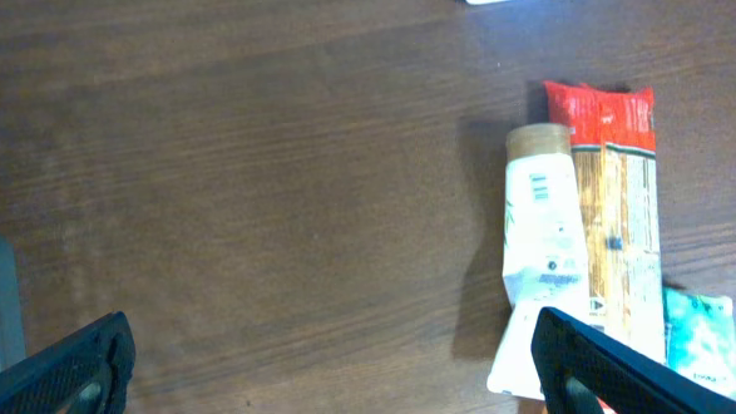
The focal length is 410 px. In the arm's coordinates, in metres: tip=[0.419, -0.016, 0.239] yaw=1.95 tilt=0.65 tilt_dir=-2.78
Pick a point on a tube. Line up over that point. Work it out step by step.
Tube: pixel (542, 231)
Going straight down, the gripper lands at: (330, 286)
Error right in the image ~ 0.164 m
Error up in the image ~ 0.044 m
Image right, in the arm's axes = (cos(yaw), sin(yaw)) = (cos(1.95), sin(1.95)) = (-0.370, 0.929)
Image up, in the arm's axes = (-sin(yaw), cos(yaw)) = (-0.929, -0.370)
Move = error right * image right + error up * image up = 0.164 * (-0.370, 0.929) + 0.044 * (-0.929, -0.370) = (-0.102, 0.136) m
New position = tip + move = (0.419, -0.016) + (-0.102, 0.136) = (0.317, 0.120) m
Length of the move = sqrt((-0.102)**2 + 0.136**2) = 0.170 m
Lined up before the move (within 0.02 m)? 0.170 >= 0.02, so no
